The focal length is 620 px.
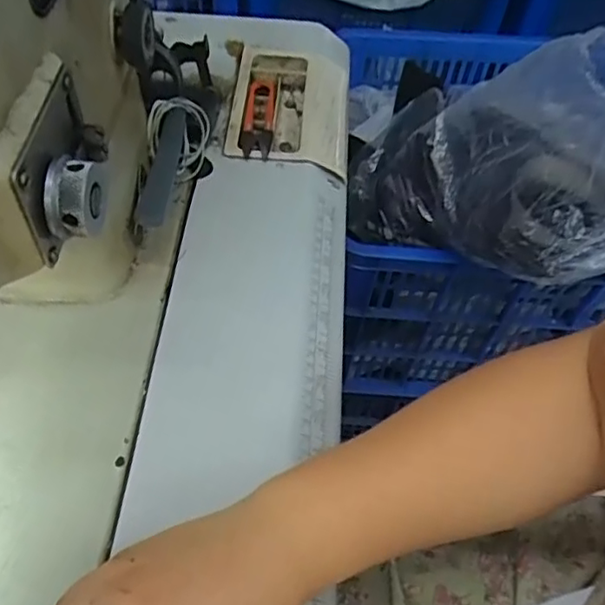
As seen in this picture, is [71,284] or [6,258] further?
[71,284]

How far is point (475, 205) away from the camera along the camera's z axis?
0.59 metres

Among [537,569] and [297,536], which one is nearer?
[297,536]

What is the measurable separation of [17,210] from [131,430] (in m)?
0.16

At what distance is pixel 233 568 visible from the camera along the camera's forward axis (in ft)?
0.86

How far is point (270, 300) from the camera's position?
1.378ft

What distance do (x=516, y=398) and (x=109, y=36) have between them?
0.989ft

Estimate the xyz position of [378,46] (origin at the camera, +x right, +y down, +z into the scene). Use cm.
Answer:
(10.5, -35.7, 88.5)

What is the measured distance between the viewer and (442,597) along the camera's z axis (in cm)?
45.4

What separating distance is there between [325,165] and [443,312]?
11.99 inches

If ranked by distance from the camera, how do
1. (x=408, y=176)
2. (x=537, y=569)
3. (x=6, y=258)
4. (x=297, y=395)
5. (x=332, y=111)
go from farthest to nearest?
1. (x=408, y=176)
2. (x=332, y=111)
3. (x=537, y=569)
4. (x=297, y=395)
5. (x=6, y=258)

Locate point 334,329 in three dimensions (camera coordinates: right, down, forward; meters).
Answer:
(0.022, 0.019, 0.434)

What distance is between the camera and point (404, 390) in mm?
889

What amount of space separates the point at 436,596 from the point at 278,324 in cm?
23.3

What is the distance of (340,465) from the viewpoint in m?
0.30

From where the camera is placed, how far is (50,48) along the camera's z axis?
0.28 m

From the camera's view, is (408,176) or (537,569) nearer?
(537,569)

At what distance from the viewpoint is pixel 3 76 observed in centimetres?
24.3

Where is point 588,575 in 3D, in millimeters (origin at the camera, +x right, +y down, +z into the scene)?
(202, 193, 451)

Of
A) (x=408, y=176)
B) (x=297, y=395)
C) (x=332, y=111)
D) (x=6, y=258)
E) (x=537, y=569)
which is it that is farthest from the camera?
(x=408, y=176)

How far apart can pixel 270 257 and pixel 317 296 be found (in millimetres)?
43

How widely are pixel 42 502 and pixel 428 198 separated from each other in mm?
453

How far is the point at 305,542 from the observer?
27.8 cm
